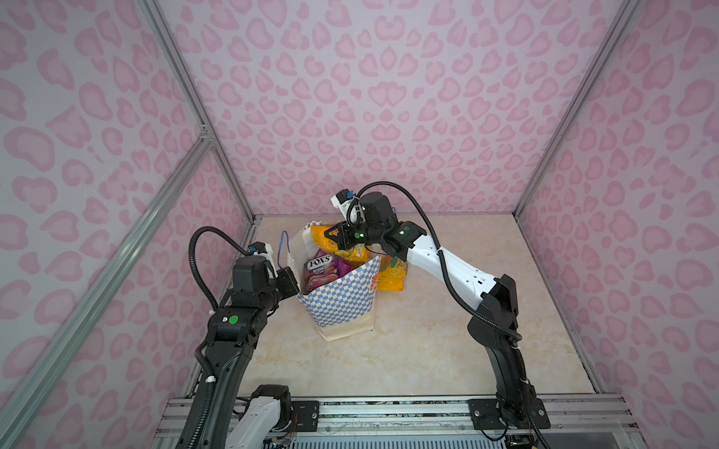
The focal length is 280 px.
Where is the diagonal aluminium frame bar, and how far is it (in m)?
(90, 305), 0.530 m
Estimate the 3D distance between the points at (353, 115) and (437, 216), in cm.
56.1
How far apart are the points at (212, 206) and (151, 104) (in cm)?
35.7
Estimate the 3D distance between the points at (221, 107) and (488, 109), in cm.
86.9
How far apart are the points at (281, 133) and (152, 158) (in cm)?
38.8
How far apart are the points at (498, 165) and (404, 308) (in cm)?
66.1
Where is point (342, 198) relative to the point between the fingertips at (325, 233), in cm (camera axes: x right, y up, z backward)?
5.7, 8.6, 7.8
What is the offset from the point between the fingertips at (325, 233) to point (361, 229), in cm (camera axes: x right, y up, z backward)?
10.3, 0.9, 9.0
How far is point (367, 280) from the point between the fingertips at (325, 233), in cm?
17.7
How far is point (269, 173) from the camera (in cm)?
109.0
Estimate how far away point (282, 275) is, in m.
0.64
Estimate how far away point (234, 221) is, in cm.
115.1
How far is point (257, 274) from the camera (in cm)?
53.5
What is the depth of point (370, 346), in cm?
87.3
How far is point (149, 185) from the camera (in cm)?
72.1
